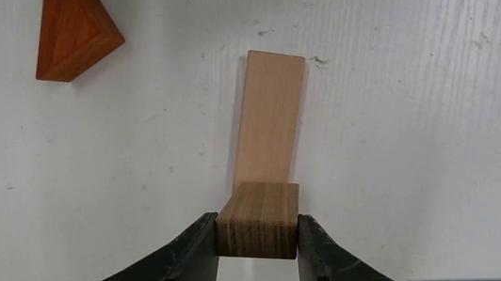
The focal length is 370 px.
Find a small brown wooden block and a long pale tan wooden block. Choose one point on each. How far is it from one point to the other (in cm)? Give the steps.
Small brown wooden block: at (256, 224), depth ≈ 13.7 cm
Long pale tan wooden block: at (273, 75), depth ≈ 18.9 cm
Difference in the image plane ≈ 7.1 cm
Depth difference = 18.9 - 13.7 = 5.2 cm
Total distance = sqrt(difference in the image plane^2 + depth difference^2) = sqrt(7.1^2 + 5.2^2) = 8.8 cm
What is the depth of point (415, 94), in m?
0.201
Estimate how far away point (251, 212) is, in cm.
14.6
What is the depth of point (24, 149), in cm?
21.8
